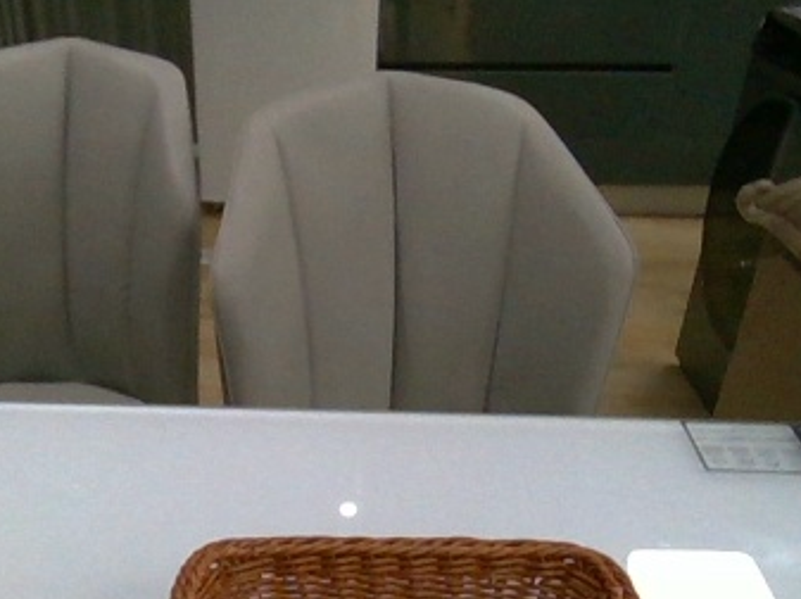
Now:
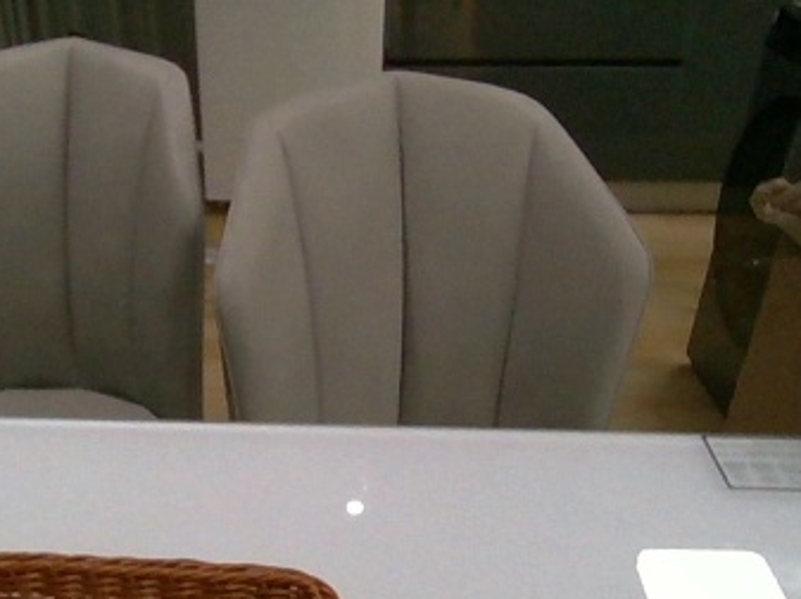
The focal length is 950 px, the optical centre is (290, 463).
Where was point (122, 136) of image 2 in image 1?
[121, 133]
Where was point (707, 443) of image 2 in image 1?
[686, 428]
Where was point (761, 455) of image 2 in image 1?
[738, 440]
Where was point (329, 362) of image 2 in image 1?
[322, 354]
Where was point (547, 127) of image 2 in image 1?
[536, 126]
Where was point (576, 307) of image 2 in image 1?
[563, 301]
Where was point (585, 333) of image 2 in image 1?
[572, 327]
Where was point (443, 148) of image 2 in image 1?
[434, 146]
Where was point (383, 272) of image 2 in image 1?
[376, 266]
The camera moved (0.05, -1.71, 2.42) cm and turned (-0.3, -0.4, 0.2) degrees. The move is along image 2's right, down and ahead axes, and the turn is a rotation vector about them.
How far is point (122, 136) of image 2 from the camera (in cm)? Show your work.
Match in image 1: (121, 133)
Lens distortion: small
Without the rotation = (121, 133) rotated by (0.3, 0.4, -0.2) degrees = (126, 128)
Disparity in y = 128 - 136 = -8 px, too small to triangulate
Estimated depth ≈ 109.2 cm
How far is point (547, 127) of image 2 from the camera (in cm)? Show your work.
Match in image 1: (536, 126)
Lens distortion: small
Without the rotation = (536, 126) rotated by (0.3, 0.4, -0.2) degrees = (542, 119)
Disparity in y = 119 - 127 = -8 px, too small to triangulate
Estimated depth ≈ 99.6 cm
